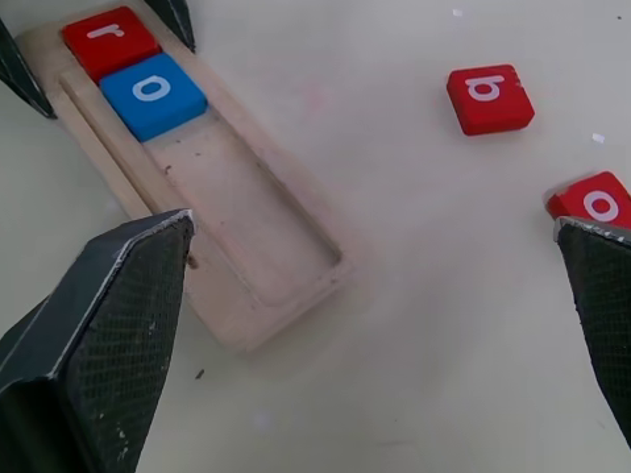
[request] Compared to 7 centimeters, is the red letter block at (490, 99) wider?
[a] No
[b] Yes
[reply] [a] No
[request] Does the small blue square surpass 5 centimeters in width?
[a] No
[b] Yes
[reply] [a] No
